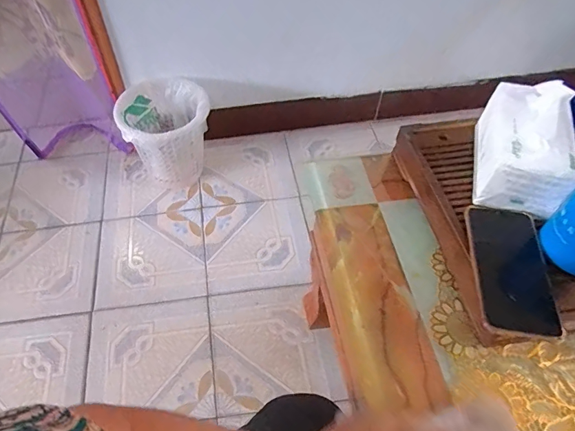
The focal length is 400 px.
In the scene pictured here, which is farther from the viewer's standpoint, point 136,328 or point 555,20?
point 555,20

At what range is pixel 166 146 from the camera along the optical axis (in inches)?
41.49

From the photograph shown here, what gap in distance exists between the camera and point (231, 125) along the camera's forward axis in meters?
1.294

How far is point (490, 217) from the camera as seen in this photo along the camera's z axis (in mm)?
544

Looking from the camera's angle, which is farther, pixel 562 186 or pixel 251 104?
pixel 251 104

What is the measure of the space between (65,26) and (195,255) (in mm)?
682

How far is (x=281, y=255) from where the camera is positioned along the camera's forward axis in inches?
43.56

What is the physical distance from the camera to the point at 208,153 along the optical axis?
4.216 ft

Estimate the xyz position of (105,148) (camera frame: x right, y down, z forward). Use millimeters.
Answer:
(-594, -215, 1260)

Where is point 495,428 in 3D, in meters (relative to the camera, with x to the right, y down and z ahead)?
(0.205, 0.213, 0.404)

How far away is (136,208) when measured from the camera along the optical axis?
1.159 meters

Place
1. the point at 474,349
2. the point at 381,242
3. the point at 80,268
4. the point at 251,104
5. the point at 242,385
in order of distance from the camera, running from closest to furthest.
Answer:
the point at 474,349, the point at 381,242, the point at 242,385, the point at 80,268, the point at 251,104

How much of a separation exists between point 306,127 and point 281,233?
44.1cm

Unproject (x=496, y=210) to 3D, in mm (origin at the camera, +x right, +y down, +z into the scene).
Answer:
(260, -3, 539)

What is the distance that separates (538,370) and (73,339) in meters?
0.922

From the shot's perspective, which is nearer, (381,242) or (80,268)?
(381,242)

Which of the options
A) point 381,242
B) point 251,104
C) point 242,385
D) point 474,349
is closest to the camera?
point 474,349

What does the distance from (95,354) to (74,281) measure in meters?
0.219

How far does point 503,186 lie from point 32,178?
1235 mm

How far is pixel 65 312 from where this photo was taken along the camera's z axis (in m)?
0.945

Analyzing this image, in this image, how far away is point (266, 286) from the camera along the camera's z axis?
3.452 feet

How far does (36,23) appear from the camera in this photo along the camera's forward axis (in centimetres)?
103.9

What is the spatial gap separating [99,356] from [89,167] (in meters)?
0.628
